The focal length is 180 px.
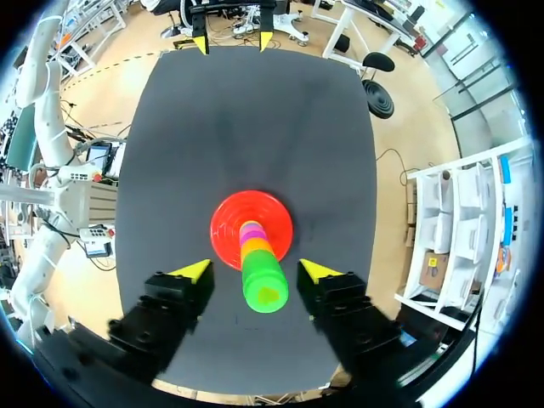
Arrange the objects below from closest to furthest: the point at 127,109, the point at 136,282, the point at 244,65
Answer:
the point at 136,282 < the point at 244,65 < the point at 127,109

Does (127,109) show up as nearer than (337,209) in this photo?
No

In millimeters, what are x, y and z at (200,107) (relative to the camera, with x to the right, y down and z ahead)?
(-155, -229, 392)

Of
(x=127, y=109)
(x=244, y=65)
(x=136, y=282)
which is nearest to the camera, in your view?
(x=136, y=282)

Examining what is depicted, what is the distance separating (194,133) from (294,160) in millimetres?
243

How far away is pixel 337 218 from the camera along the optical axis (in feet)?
1.281

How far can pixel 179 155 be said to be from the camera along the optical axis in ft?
1.246

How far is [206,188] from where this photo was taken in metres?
0.378

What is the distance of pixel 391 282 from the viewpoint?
1.117m

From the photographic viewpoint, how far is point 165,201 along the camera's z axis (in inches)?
14.55

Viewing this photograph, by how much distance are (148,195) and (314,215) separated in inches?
15.32

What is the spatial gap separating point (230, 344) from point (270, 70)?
748mm

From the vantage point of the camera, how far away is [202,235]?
14.57 inches

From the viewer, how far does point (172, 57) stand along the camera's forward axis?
0.398 meters

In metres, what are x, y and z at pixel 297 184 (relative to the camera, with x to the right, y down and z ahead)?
(0.077, -0.032, 0.391)

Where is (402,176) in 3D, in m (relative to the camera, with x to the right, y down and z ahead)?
(1.200, -0.191, 1.183)

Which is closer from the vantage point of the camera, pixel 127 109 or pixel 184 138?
pixel 184 138

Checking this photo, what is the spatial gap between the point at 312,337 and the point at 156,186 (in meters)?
0.553

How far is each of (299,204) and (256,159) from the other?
137 mm

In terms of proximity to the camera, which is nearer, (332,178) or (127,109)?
(332,178)

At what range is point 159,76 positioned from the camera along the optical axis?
391 millimetres

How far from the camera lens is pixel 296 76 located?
41.3 centimetres

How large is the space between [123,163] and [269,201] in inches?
15.54
